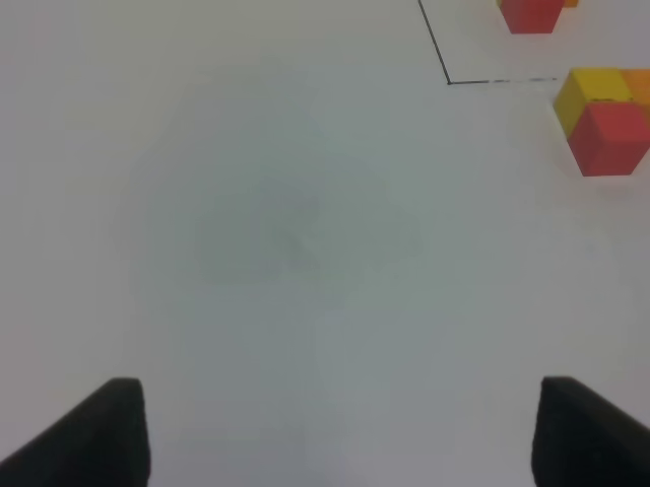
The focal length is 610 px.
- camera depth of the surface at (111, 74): 51 cm
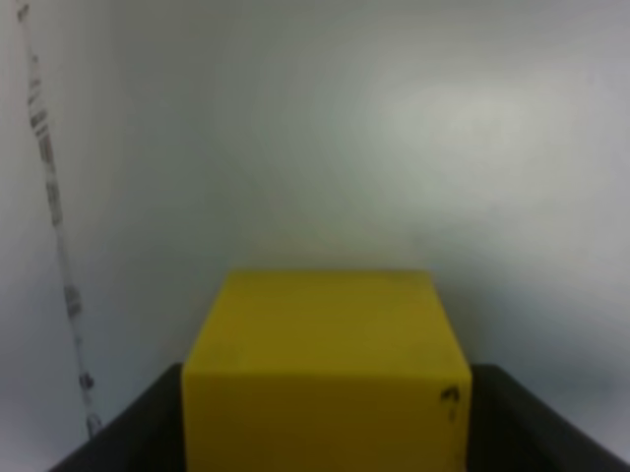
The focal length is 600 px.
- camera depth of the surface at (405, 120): 11 cm
